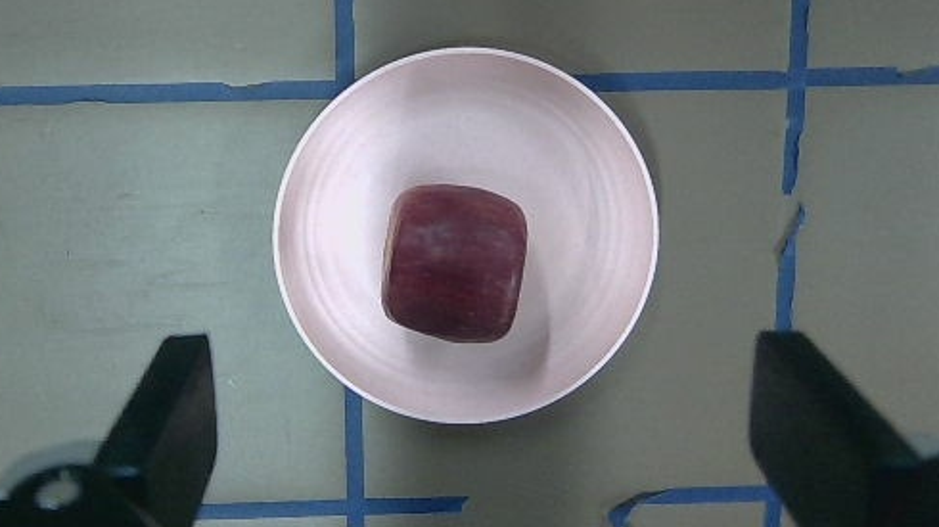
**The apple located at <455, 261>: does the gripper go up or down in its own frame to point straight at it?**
Down.

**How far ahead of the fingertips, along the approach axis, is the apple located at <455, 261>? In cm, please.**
23.4 centimetres.

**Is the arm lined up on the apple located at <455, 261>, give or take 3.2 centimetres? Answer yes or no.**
No.

